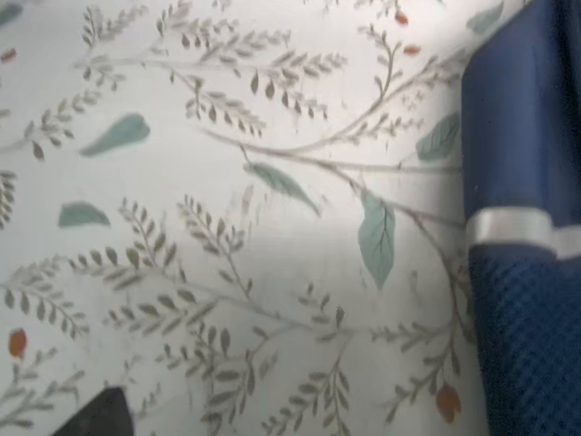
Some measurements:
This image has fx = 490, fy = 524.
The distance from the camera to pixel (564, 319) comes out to 13.9 cm.
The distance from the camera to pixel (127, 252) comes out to 21.6 cm.
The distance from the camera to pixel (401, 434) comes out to 16.9 cm.
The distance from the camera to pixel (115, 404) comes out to 10.3 cm.
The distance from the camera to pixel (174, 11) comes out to 27.9 cm.
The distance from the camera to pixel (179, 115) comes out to 24.4 cm.
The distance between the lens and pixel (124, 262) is 21.4 cm.
